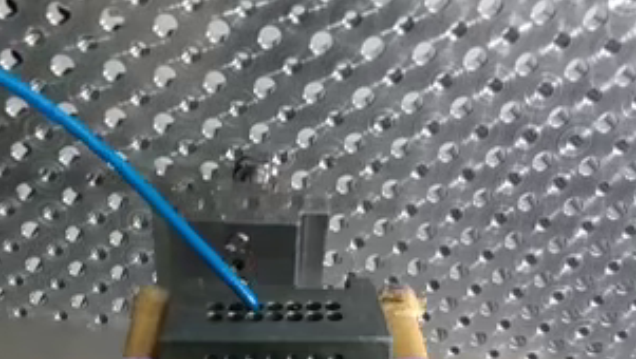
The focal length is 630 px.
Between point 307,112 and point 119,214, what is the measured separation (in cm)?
9.6

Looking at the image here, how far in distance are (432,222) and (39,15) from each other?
18.5 cm

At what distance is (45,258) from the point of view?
0.946 feet

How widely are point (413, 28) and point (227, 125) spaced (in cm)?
8.2

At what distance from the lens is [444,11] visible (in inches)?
9.78

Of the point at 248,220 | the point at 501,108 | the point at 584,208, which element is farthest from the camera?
the point at 584,208

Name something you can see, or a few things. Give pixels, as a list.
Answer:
- blue cable [39, 98]
- grey connector [273, 353]

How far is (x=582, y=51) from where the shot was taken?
0.851 ft

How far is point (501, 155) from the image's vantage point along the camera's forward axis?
0.923 feet

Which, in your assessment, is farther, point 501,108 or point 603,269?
point 603,269

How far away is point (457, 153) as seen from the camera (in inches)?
10.95

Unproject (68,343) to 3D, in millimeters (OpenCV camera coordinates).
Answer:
(-127, 83, 312)

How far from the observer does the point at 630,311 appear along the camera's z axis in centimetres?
32.4

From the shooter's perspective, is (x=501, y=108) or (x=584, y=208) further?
(x=584, y=208)

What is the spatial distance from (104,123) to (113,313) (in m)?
0.101

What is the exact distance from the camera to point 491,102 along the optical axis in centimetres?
26.8

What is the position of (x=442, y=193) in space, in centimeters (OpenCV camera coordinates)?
(5.5, 0.6, 28.7)

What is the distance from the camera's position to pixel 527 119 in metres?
0.273
